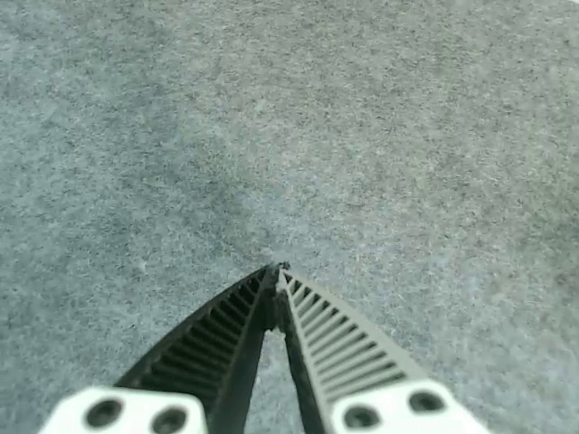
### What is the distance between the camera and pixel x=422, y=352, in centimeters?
19.1

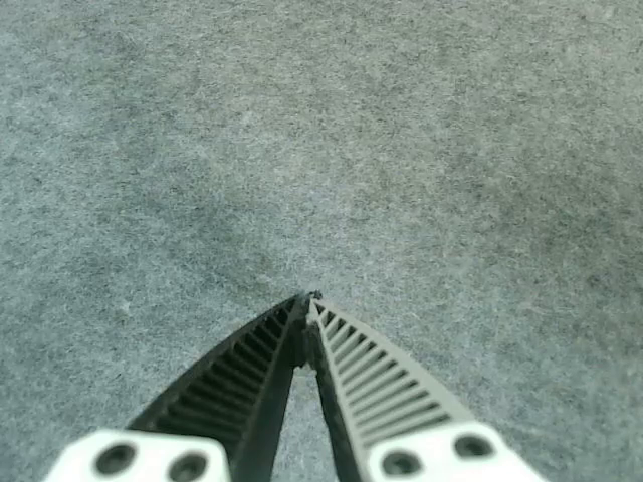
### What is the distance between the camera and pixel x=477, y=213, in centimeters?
22.2

